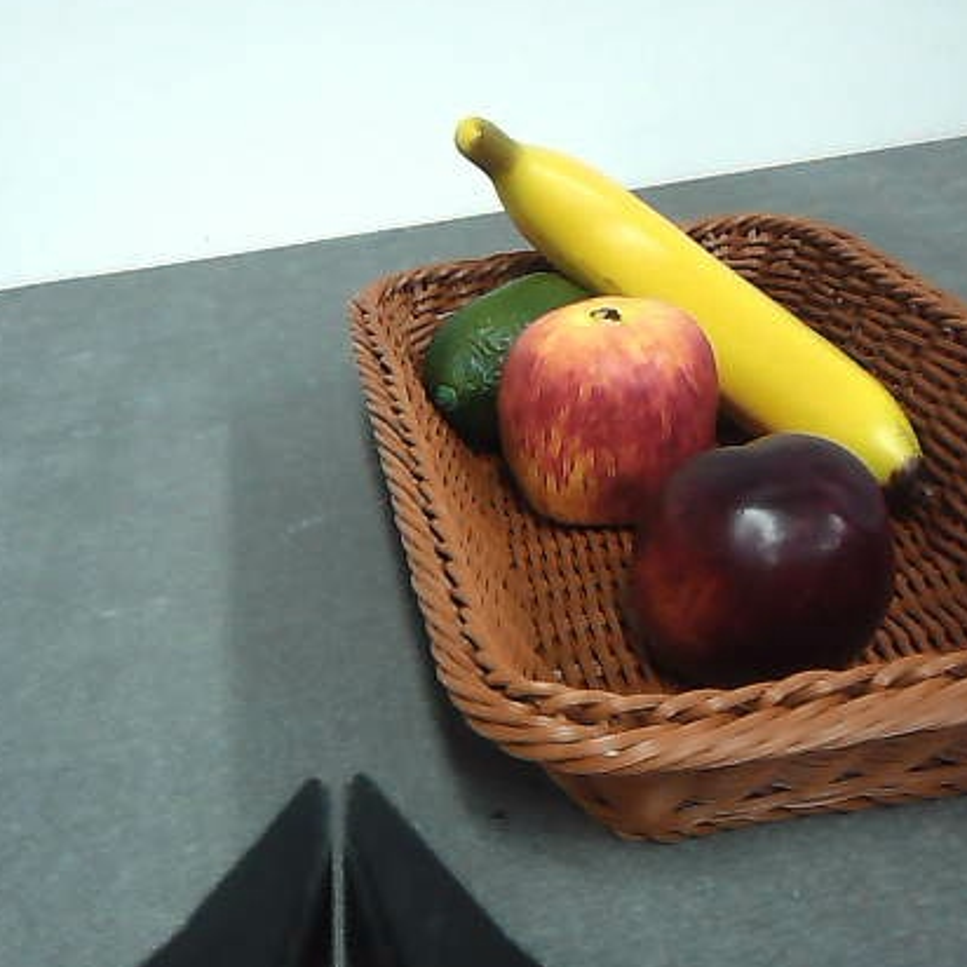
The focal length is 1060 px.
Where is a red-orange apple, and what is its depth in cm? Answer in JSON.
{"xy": [604, 409], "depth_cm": 31.9}
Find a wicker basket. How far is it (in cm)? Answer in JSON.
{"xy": [674, 740], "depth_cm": 20.7}
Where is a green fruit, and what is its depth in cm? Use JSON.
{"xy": [487, 350], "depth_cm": 37.9}
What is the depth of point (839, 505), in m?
0.251
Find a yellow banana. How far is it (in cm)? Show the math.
Position in the image: (698, 296)
Edge pixels: (456, 130), (904, 472)
Size in the image = √((904 - 456)² + (472 - 130)²) = 564 px
Physical size ≈ 18.9 cm
Depth = focal length · physical size / size in the image = 1060 · 18.9 / 564 = 35.5 cm
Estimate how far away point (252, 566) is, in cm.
38.4
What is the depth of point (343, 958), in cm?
24.3
